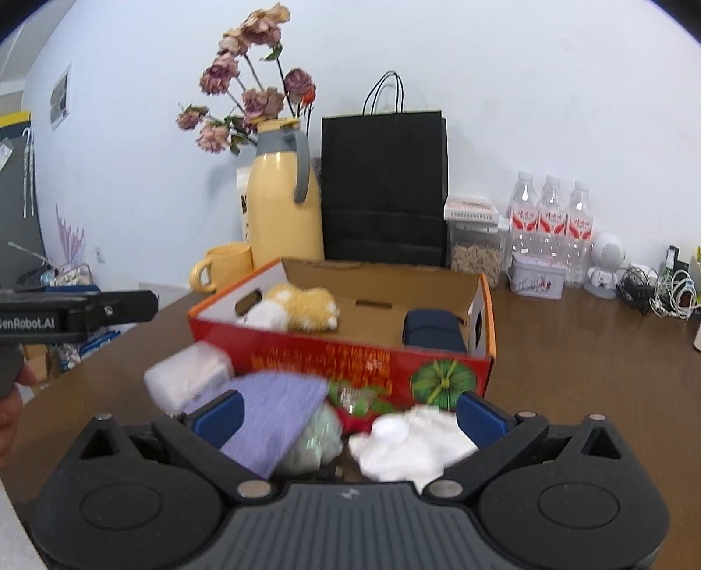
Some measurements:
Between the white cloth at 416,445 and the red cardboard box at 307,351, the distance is 134 mm.
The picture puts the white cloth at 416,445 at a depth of 238 mm.
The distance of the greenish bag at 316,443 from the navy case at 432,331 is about 210 mm.
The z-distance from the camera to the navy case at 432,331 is 378 mm.
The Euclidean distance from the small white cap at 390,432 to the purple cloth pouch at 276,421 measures 91 mm.
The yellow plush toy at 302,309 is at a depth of 422 mm.
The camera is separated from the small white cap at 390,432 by 247 mm.
